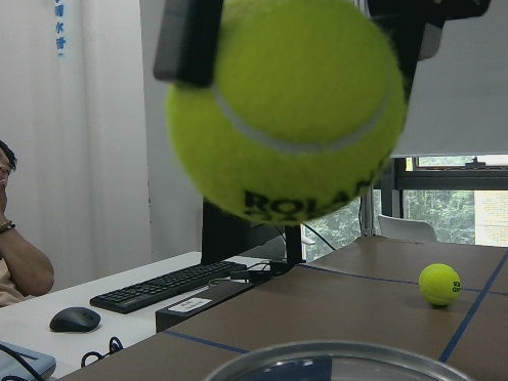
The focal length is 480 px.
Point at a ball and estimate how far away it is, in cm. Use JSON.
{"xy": [291, 134], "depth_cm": 11.1}
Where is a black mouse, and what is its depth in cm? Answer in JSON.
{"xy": [77, 319], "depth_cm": 101.5}
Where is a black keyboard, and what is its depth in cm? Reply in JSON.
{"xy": [127, 299], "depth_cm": 116.1}
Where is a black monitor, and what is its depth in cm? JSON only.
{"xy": [229, 237], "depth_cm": 106.8}
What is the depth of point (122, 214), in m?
2.36
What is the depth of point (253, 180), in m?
0.11
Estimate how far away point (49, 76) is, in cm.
241.8
